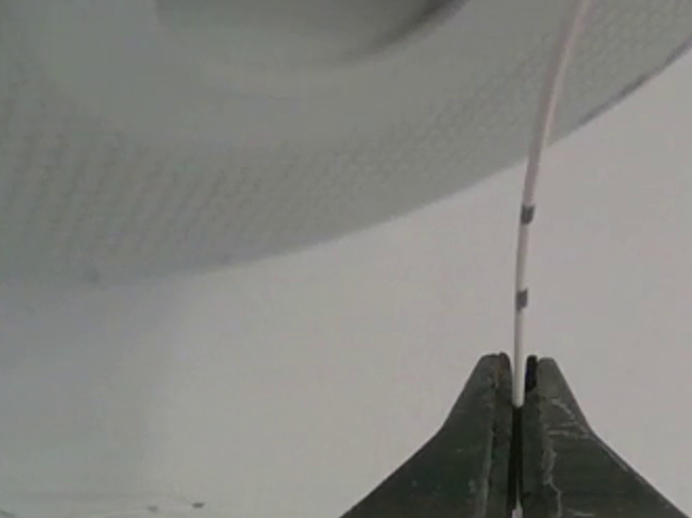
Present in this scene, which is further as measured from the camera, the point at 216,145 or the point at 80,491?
the point at 80,491

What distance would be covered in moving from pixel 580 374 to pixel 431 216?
0.079m

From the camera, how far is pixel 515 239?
32.2 cm

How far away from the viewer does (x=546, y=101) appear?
19.3 cm

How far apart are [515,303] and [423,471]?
229mm

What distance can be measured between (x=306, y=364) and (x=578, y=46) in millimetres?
179

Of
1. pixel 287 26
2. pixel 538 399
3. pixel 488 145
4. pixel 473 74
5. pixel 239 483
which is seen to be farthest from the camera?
pixel 239 483

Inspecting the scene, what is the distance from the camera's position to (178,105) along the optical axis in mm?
152

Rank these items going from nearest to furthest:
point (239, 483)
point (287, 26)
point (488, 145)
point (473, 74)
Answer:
point (287, 26) → point (473, 74) → point (488, 145) → point (239, 483)

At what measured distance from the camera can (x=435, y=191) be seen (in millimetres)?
218

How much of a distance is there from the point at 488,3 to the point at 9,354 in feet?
0.803

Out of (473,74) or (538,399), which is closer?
(538,399)

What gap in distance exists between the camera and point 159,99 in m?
0.149

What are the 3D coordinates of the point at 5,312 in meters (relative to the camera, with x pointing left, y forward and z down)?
(0.116, 0.344, 0.019)

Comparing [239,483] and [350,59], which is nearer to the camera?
[350,59]

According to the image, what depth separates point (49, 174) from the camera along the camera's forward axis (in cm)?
15.8

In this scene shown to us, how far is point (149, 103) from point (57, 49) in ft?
0.068

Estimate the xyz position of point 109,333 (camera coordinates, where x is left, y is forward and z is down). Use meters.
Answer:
(0.080, 0.337, 0.026)

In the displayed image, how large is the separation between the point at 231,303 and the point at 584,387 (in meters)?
0.129

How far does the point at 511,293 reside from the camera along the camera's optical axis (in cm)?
31.9

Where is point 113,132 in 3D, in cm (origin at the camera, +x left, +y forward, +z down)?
(3.6, 15.3, -2.0)

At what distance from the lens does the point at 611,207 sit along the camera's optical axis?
0.319m

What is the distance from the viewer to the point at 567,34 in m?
0.170
